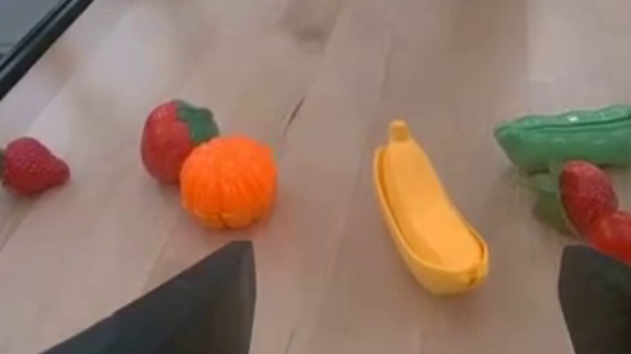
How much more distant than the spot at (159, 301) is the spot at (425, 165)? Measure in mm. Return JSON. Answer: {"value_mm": 215}
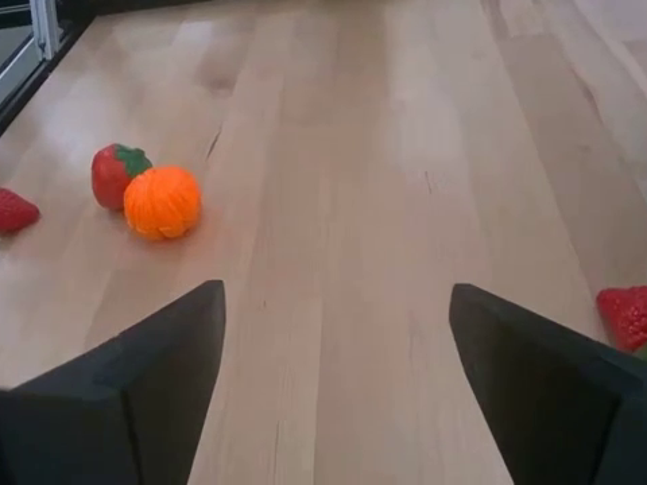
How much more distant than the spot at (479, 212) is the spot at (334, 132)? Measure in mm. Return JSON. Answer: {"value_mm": 68}
